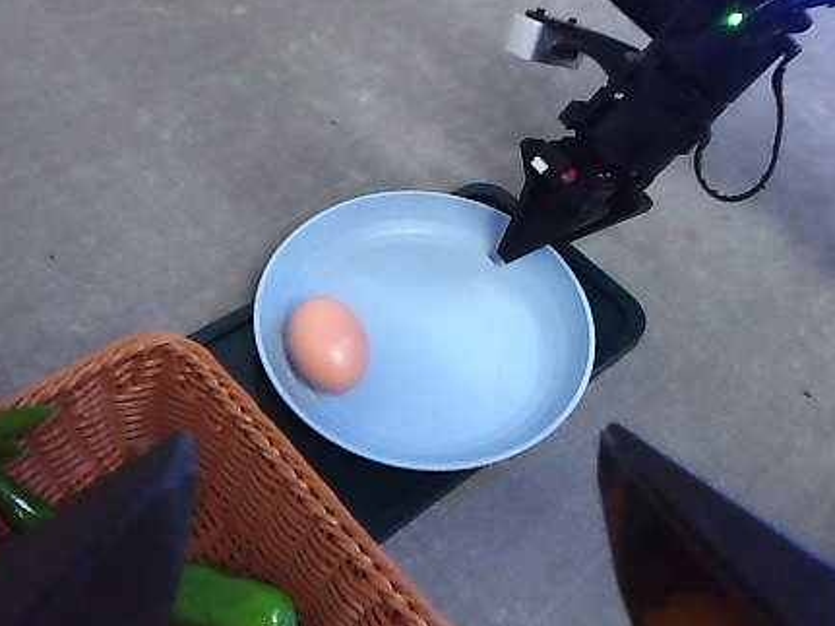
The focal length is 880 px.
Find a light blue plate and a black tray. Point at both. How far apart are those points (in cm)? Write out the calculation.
Light blue plate: at (463, 338), depth ≈ 55.3 cm
Black tray: at (613, 305), depth ≈ 58.6 cm
Difference in the image plane ≈ 10.3 cm
Depth difference = 58.6 - 55.3 = 3.3 cm
Distance = √(difference in the image plane² + depth difference²) = √(10.3² + 3.3²) = 10.8 cm
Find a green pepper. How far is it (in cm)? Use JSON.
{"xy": [233, 615], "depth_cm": 38.1}
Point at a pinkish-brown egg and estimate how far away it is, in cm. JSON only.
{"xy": [330, 342], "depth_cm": 50.0}
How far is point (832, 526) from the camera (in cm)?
49.9
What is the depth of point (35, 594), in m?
0.08
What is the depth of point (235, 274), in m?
0.57
